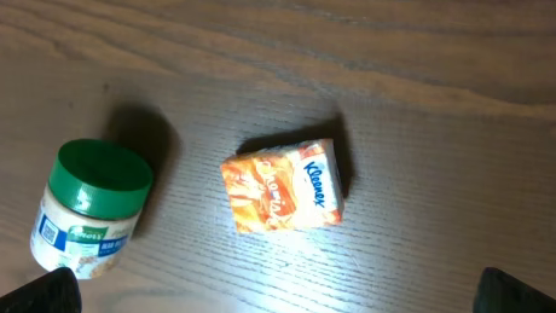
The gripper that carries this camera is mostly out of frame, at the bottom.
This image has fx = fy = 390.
required lateral move for the green-lidded jar:
Left
end effector advance needed to reach the green-lidded jar:
15.2 centimetres
the orange packet depth:
24.6 centimetres
the orange packet left-right offset from the gripper axis:
0.6 centimetres right
